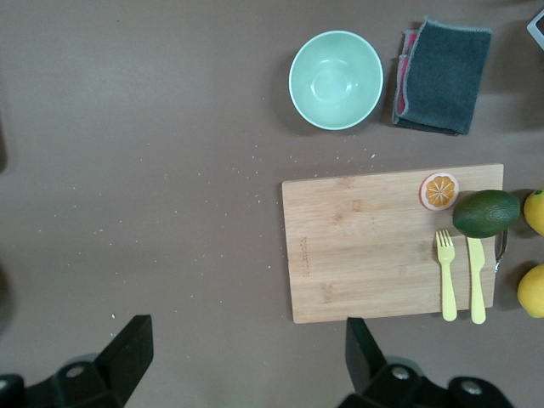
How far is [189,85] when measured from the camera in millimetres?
472

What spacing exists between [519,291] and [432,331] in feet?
0.489

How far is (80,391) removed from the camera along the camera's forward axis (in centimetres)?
9.6

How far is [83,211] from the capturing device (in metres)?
0.519

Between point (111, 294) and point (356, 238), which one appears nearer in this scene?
point (356, 238)

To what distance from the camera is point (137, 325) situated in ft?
0.446

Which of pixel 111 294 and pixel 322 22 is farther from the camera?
pixel 111 294

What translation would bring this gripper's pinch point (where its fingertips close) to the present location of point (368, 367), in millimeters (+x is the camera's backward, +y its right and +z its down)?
(50, 44, -3)

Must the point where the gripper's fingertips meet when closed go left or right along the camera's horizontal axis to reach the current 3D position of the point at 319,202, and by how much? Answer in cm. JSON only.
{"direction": "right", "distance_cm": 7.8}

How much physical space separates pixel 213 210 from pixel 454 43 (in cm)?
41.4

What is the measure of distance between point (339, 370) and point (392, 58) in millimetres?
517

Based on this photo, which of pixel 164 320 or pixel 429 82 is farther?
pixel 164 320

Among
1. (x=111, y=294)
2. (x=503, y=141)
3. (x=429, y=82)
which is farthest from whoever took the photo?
(x=111, y=294)

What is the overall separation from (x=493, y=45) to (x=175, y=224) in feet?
1.745

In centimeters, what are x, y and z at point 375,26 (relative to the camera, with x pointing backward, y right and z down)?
(-45.1, 14.0, -24.7)

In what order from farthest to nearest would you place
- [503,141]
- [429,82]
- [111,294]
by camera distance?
[111,294], [503,141], [429,82]

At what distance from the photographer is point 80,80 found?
0.472 metres

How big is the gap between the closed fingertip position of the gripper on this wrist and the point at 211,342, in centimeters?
45.7

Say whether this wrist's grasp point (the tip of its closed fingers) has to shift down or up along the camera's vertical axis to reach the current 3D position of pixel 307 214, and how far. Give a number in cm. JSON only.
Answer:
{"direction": "up", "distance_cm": 4.6}

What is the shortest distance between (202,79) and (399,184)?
12.81 inches

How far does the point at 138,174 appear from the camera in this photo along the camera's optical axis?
504mm

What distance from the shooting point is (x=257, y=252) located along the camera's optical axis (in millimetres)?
530

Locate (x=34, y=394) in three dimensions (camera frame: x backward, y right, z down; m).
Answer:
(-0.101, -0.074, 0.059)

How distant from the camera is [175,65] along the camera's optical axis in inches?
18.33

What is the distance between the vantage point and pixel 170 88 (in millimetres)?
474

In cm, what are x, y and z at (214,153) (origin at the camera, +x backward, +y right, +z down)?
(-49.5, -8.9, -7.8)

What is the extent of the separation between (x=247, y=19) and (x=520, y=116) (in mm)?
416
